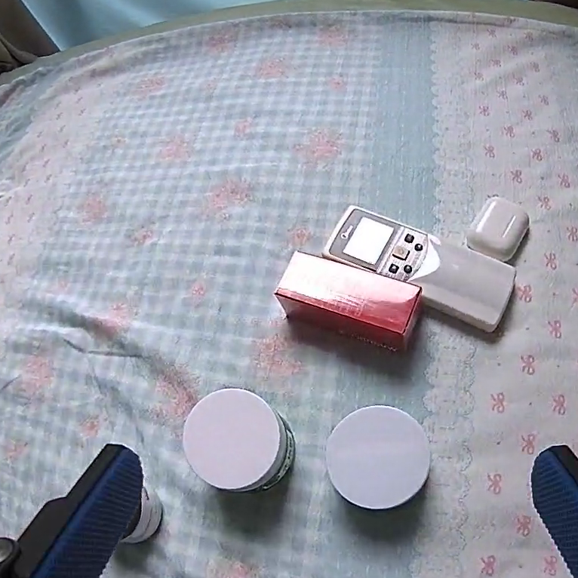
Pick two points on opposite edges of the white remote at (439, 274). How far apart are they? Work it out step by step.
True size: about 15.1 cm
Edge pixels: (333, 231), (508, 302)
Size in the image = sqrt((508 - 333)^2 + (302 - 231)^2) = 189 px
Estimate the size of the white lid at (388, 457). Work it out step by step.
True size: about 6.6 cm
Edge pixels: (326, 457), (430, 457)
Size in the image = 430 - 326 = 104 px
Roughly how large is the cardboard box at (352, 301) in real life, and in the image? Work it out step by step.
True size: about 10.4 cm
Edge pixels: (280, 280), (416, 320)
Size in the image = sqrt((416 - 280)^2 + (320 - 280)^2) = 142 px
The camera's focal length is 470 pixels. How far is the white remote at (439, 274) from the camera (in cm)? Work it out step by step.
Depth = focal length * true size / size in the image = 470 * 15.1 / 189 = 37.6 cm
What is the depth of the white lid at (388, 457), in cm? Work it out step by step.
Depth = focal length * true size / size in the image = 470 * 6.6 / 104 = 29.8 cm
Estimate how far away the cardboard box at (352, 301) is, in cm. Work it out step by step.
Depth = focal length * true size / size in the image = 470 * 10.4 / 142 = 34.4 cm
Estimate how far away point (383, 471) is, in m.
0.28
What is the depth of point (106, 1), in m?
0.76
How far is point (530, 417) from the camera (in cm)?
31.3
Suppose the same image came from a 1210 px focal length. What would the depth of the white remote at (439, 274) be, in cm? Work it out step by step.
Depth = focal length * true size / size in the image = 1210 * 15.1 / 189 = 96.7 cm
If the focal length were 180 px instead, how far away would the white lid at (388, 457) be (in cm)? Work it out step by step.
Depth = focal length * true size / size in the image = 180 * 6.6 / 104 = 11.4 cm
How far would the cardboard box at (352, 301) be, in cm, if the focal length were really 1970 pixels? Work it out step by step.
Depth = focal length * true size / size in the image = 1970 * 10.4 / 142 = 144.3 cm
